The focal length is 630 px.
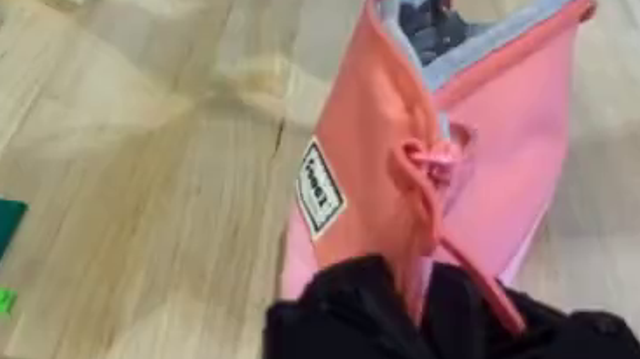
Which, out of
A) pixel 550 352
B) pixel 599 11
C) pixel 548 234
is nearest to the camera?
pixel 550 352

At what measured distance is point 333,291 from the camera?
16.6 cm

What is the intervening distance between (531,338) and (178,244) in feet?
0.548

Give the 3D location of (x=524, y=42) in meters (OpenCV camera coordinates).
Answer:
(0.070, -0.047, 0.235)

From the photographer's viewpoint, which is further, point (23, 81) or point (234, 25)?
point (234, 25)

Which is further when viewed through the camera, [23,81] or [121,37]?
[121,37]

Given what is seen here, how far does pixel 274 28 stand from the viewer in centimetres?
41.4

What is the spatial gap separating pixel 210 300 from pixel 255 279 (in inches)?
0.89

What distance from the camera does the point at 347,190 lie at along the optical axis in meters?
0.208

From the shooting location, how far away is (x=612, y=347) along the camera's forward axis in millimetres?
157

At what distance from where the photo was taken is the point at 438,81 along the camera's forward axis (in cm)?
22.7

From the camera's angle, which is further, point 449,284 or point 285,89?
point 285,89

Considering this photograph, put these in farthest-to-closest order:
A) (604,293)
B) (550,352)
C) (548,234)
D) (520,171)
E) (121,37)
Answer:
(121,37) > (548,234) > (604,293) > (520,171) > (550,352)

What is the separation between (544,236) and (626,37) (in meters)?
0.203

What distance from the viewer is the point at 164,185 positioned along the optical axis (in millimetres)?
306

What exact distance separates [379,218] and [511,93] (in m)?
0.076

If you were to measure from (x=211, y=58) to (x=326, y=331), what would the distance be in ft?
0.870

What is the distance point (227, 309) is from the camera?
261 mm

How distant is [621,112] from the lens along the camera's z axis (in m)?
0.391

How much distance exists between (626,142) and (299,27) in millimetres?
202

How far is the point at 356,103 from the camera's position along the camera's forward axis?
209mm

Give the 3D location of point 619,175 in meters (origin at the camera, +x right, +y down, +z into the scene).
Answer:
(0.155, -0.001, 0.352)

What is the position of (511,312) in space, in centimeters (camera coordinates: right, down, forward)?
(4.9, 3.5, 16.8)
